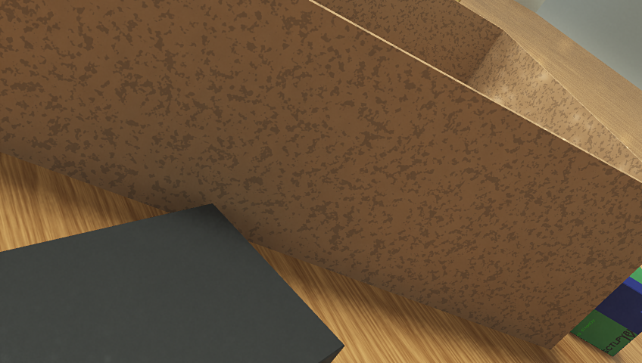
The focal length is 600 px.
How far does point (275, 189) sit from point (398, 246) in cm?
10.7

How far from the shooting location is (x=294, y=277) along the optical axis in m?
0.425

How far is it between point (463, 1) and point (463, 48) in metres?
2.020

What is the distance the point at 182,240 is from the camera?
0.354 m

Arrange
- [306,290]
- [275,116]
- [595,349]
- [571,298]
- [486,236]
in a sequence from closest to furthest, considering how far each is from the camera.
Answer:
[275,116], [306,290], [486,236], [571,298], [595,349]

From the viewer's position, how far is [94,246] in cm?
31.3

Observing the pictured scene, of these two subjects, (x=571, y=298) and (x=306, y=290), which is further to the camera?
(x=571, y=298)

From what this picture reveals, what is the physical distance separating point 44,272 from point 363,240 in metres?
0.226

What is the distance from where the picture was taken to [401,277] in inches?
18.49

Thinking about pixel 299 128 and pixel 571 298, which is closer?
pixel 299 128

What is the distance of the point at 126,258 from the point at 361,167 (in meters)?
0.164

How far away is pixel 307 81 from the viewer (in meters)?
0.366

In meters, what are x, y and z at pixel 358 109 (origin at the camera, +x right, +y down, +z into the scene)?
(0.024, -0.046, 0.381)

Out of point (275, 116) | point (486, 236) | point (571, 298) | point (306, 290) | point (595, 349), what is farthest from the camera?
point (595, 349)

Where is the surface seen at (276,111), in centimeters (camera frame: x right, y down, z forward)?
(-2.7, -4.3, 37.5)

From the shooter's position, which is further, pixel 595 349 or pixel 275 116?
pixel 595 349

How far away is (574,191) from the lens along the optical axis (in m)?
0.442

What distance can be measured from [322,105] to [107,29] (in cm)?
13.1

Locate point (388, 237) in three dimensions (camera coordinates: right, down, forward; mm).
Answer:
(50, 42, 445)

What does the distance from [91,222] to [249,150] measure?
0.105m

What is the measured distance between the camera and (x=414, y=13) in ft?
2.507

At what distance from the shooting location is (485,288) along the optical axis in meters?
0.488

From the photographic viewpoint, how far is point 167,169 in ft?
1.275
